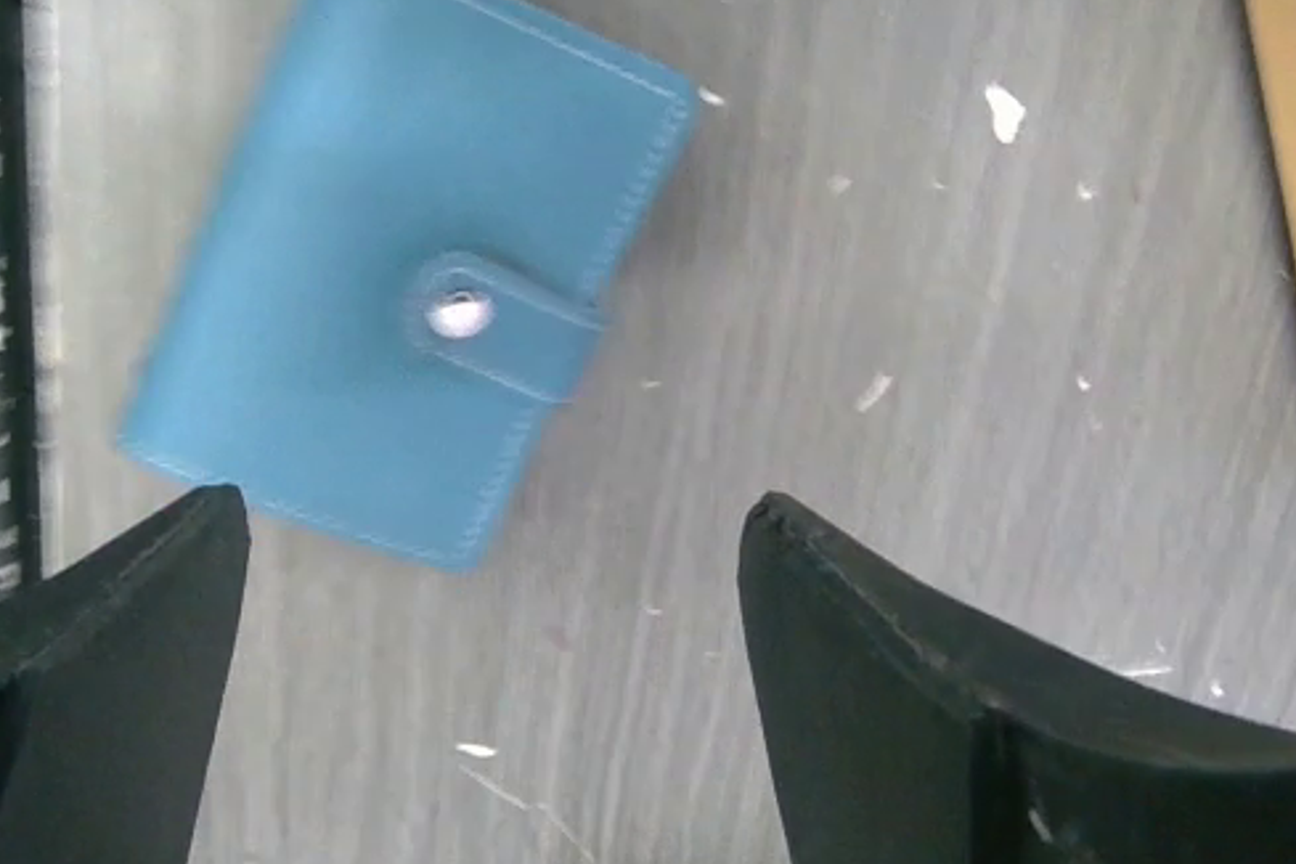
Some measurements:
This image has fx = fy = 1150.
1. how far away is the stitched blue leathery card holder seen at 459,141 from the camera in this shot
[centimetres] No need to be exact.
20 cm
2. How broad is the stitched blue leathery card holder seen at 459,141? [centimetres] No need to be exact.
7 cm
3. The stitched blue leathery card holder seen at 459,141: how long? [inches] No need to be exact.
4 in
